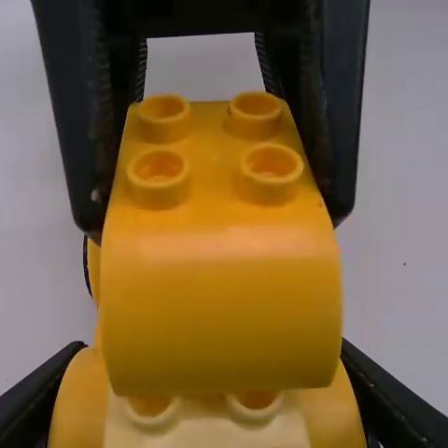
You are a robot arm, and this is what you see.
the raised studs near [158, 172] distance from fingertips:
56 millimeters
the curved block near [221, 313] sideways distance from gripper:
2 millimeters to the right
